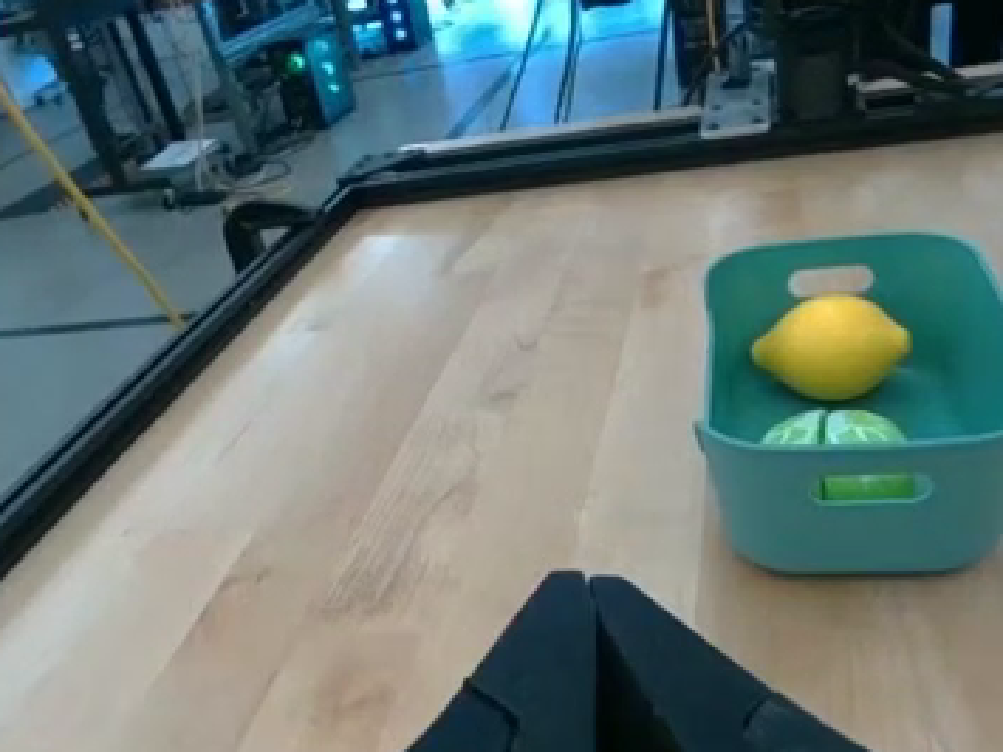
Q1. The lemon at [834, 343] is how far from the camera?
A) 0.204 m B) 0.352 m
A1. B

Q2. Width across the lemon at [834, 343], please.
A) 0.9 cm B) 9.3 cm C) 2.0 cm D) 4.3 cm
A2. D

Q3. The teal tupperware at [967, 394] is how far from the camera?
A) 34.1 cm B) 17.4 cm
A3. A

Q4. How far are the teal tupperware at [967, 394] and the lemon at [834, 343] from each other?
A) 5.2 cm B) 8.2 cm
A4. A

